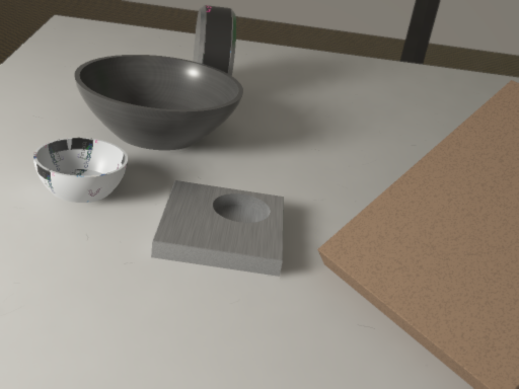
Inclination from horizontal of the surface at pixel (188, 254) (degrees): 90 deg
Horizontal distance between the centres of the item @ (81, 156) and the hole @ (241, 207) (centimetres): 11 cm
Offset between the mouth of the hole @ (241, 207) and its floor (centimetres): 1 cm
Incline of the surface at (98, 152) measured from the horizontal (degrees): 74 deg
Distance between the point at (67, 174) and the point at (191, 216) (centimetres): 8 cm
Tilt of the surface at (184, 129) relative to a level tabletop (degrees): 58 deg
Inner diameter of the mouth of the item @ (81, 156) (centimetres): 6 cm
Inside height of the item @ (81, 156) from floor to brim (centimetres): 2 cm
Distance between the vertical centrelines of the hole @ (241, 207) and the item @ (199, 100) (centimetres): 15 cm
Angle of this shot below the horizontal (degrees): 28 deg
